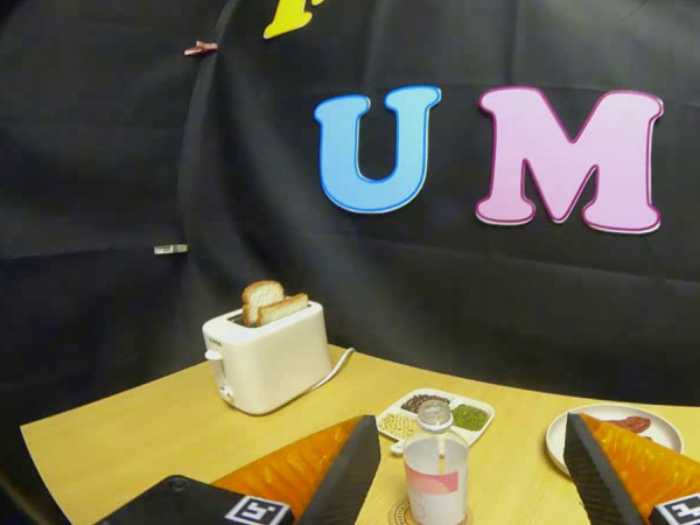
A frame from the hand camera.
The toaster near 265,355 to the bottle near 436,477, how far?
Estimated: 38 cm.
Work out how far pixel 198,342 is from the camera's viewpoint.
Around 135 cm.
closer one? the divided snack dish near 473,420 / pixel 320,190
The divided snack dish near 473,420 sits closer.
